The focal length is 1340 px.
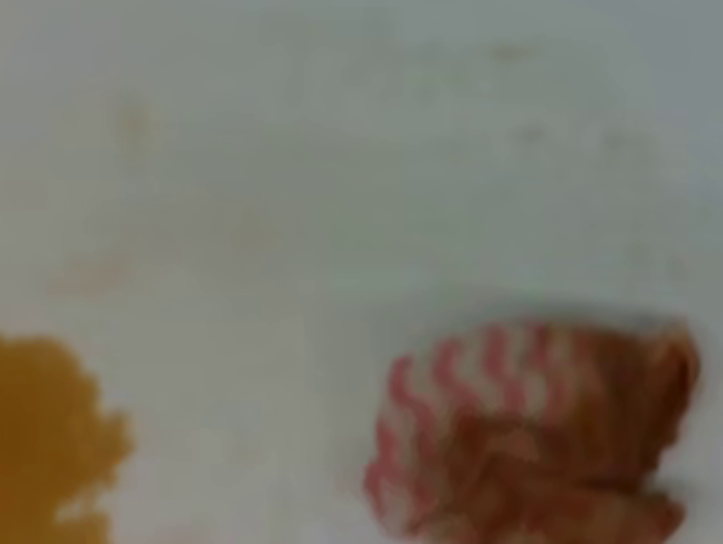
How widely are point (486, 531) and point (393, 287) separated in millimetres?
119

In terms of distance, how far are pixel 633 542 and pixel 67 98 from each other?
31.4 cm

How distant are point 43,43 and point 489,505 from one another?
12.50 inches

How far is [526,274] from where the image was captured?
0.497 metres

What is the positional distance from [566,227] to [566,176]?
1.00 inches

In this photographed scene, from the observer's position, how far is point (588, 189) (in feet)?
1.695

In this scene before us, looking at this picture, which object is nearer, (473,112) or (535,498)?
(535,498)

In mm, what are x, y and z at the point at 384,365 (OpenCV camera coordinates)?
(8, 33, 480)

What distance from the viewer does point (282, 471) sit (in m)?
0.460

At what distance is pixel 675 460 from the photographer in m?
0.445

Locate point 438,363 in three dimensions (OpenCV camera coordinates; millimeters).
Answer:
(24, 29, 427)

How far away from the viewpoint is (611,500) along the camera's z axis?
1.361ft

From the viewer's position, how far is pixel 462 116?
0.549 meters

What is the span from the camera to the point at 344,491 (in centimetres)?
45.2

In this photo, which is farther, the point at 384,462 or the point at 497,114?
the point at 497,114

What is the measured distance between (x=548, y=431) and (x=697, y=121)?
0.172 meters

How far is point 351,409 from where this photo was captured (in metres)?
0.471

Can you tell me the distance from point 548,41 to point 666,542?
231 millimetres

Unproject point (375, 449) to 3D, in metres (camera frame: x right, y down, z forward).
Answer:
(0.005, 0.059, 0.448)

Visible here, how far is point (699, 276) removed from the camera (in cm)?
48.6

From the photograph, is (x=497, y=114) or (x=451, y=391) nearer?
(x=451, y=391)
